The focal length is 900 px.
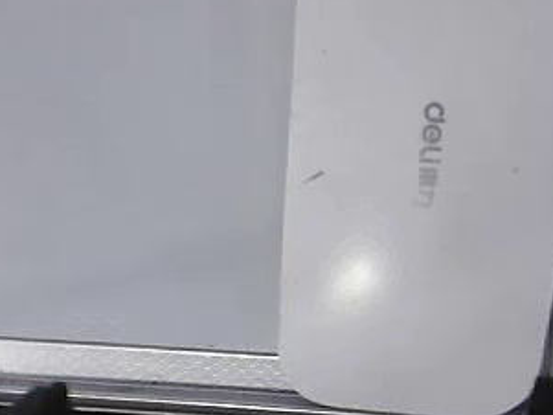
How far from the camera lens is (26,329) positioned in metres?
0.257

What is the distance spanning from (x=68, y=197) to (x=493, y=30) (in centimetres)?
12.4

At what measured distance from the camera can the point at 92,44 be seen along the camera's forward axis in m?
0.239

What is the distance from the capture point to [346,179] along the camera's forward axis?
0.646 feet

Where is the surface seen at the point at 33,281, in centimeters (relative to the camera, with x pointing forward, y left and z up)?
(25.6, 6.8, -2.1)

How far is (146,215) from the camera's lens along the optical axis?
24.8 cm

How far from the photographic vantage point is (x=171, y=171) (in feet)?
0.802

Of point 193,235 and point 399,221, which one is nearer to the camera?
point 399,221

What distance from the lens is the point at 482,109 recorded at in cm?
19.0

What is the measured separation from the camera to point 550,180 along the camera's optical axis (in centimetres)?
19.2

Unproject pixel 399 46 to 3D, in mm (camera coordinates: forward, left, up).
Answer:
(191, -26, 34)

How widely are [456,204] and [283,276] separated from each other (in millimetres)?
42

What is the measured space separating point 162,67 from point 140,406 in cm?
9.1

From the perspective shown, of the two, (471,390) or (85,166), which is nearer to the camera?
(471,390)

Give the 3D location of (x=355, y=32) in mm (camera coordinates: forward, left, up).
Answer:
(192, -17, 37)

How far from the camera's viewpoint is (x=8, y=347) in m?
0.256

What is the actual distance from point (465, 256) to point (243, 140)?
7.2cm

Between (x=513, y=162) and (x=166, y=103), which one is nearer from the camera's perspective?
(x=513, y=162)

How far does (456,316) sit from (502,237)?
2.1 centimetres

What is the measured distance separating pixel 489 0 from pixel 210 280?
10.9cm

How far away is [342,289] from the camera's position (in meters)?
0.204
